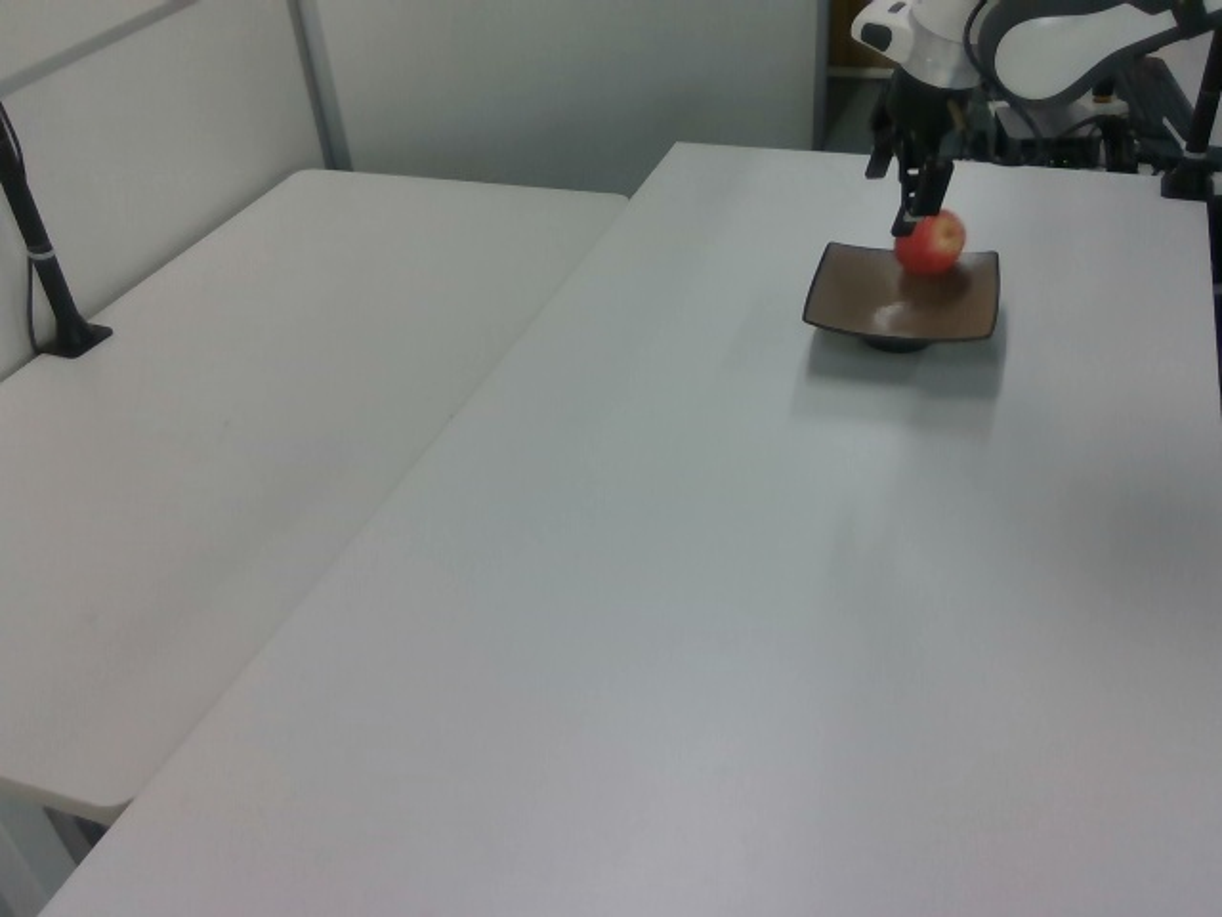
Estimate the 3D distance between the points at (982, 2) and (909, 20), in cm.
7.4
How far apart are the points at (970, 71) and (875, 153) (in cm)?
18.2
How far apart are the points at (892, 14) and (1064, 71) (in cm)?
22.0
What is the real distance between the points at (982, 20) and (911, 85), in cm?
9.1
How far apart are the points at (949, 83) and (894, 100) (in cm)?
6.4
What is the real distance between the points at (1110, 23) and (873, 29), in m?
0.246
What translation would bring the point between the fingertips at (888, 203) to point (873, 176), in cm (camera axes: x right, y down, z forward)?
-1.1, -3.4, 2.4
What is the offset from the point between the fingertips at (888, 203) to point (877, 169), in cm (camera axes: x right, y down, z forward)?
-0.8, -4.0, 1.6
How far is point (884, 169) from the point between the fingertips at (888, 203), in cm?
4.5
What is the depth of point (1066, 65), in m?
0.918
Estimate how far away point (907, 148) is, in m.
1.153
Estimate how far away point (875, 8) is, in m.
1.102
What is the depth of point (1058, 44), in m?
0.911
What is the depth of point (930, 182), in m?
1.127
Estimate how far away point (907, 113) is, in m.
1.113
